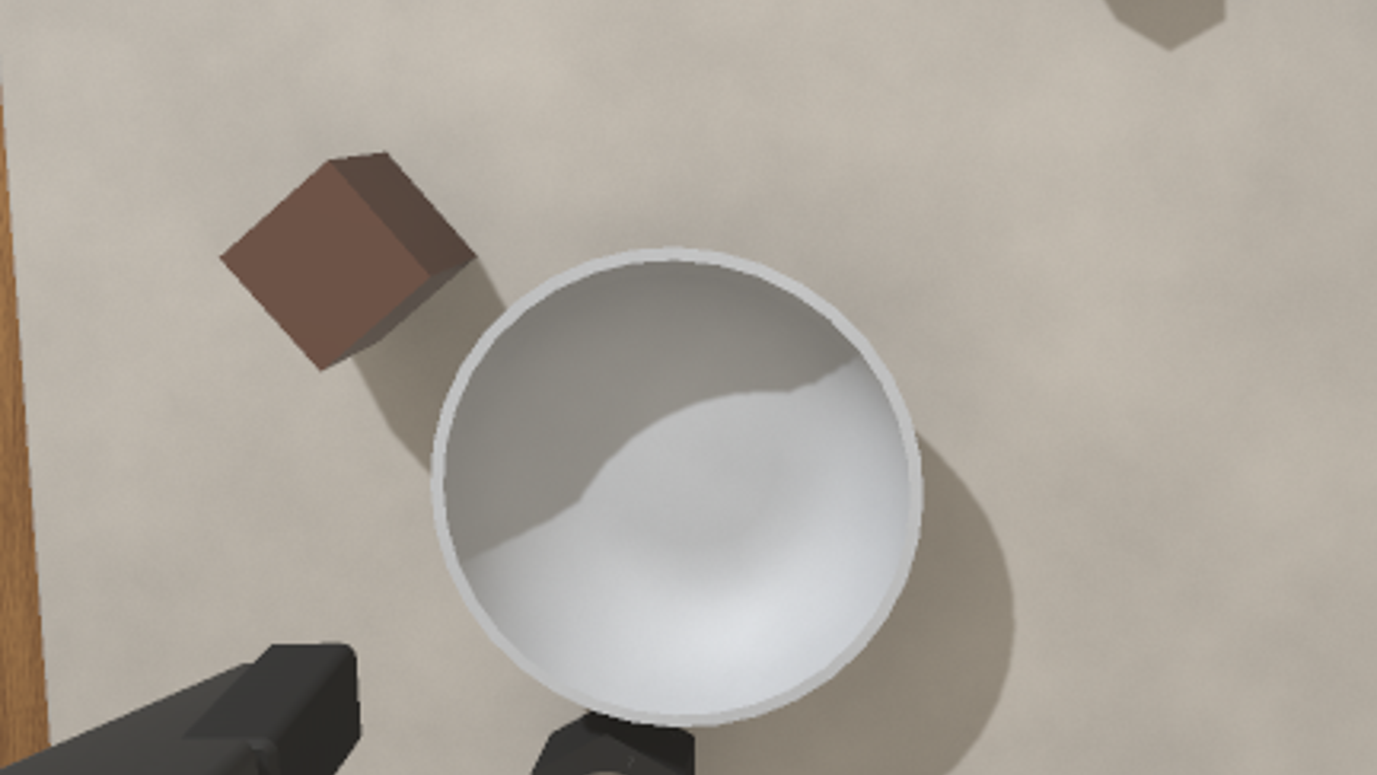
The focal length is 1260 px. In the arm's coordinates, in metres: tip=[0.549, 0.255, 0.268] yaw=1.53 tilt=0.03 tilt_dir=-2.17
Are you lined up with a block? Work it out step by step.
Block: pixel (349, 256)
Going straight down, the gripper lands at: (899, 265)
Error right in the picture ≈ -0.125 m
Error up in the picture ≈ 0.008 m
Picture right, in the arm's axes = (cos(yaw), sin(yaw)) = (cos(1.53), sin(1.53)) = (0.041, 0.999)
Picture up, in the arm's axes = (-sin(yaw), cos(yaw)) = (-0.999, 0.041)
Move = error right × picture right + error up × picture up = -0.125 × (0.041, 0.999) + 0.008 × (-0.999, 0.041) = (-0.013, -0.125) m
Goal = tip + move = (0.549, 0.255) + (-0.013, -0.125) = (0.536, 0.130) m
Length of the move = √((-0.013)² + (-0.125)²) = 0.126 m
Lined up (within 0.02 m)? 0.126 ≥ 0.02, so no
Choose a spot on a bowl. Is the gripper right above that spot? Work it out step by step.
Bowl: pixel (677, 486)
Going straight down, the gripper lands at: (899, 265)
Error right in the picture ≈ -0.058 m
Error up in the picture ≈ -0.055 m
Picture right, in the arm's axes = (cos(yaw), sin(yaw)) = (cos(1.53), sin(1.53)) = (0.041, 0.999)
Picture up, in the arm's axes = (-sin(yaw), cos(yaw)) = (-0.999, 0.041)
Move = error right × picture right + error up × picture up = -0.058 × (0.041, 0.999) + (-0.055) × (-0.999, 0.041) = (0.053, -0.060) m
Goal = tip + move = (0.549, 0.255) + (0.053, -0.060) = (0.602, 0.195) m
Length of the move = √(0.053² + (-0.060)²) = 0.080 m
Lined up (within 0.02 m)? 0.080 ≥ 0.02, so no
